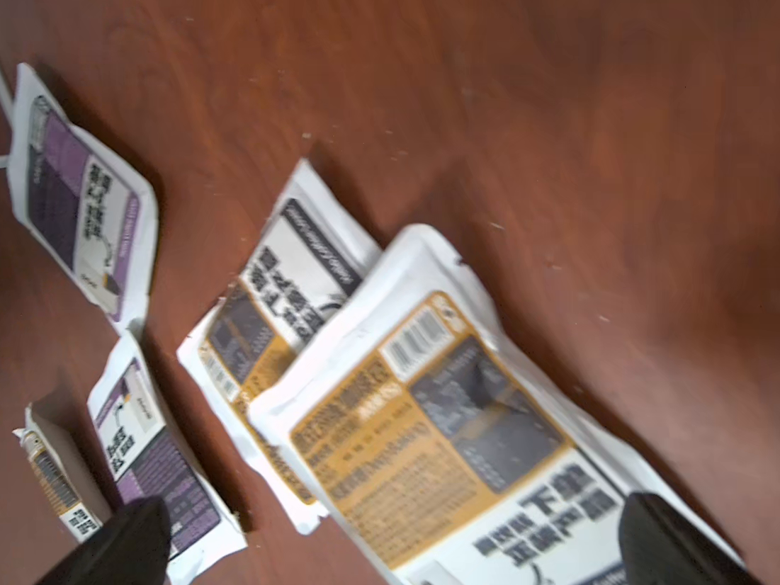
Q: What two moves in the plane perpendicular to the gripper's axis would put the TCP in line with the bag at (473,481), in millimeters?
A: Right: 22 mm; down: 31 mm.
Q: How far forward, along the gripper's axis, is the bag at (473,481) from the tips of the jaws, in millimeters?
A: 35 mm.
